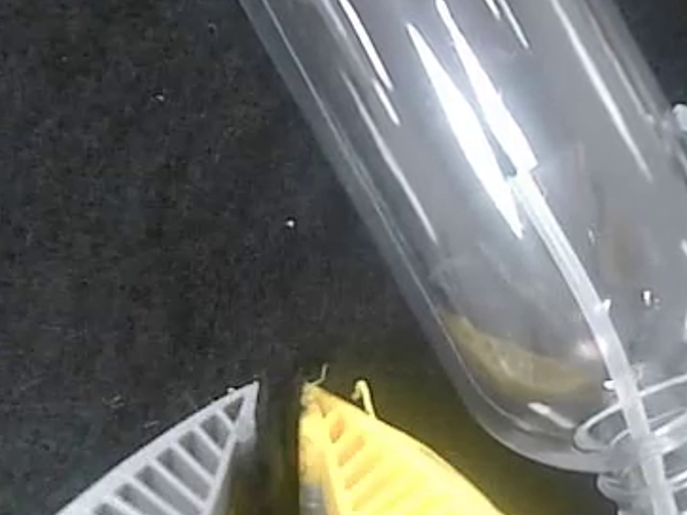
Prompt: How far back from the lens is the surface at (6,213)?
Response: 6 inches from the camera.

Prompt: What depth does the camera see the surface at (27,159) at?
Response: About 6 inches.

Prompt: what is distance of the surface at (33,500) to the camera
Response: Roughly 6 inches from the viewpoint.

Prompt: Would you say the surface at (163,315) lies more than 4 inches from where the camera is?
Response: yes

Prompt: So how far away from us is the surface at (99,271) in this picture?
Response: I'd say 6 inches.

Prompt: Can you tell how far the surface at (69,8) is from the camera?
Response: That's 6 inches.

